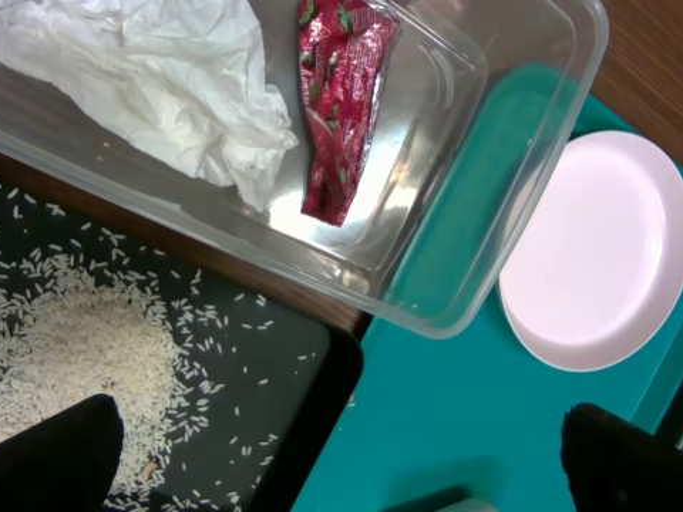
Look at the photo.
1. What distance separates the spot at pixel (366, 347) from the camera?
About 33.0 centimetres.
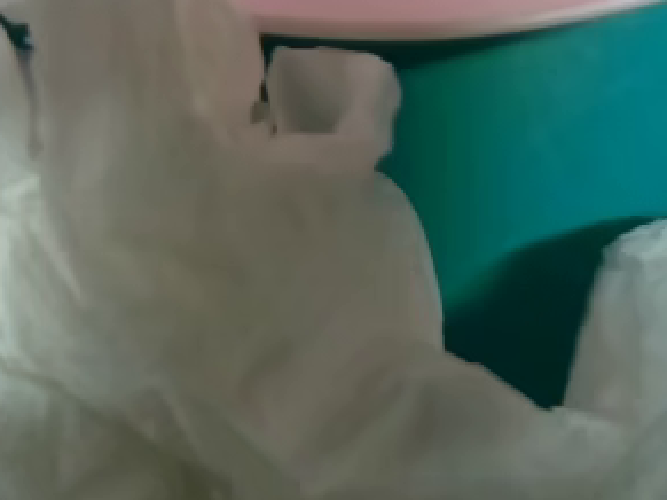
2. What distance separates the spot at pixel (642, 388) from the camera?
About 8.9 centimetres.
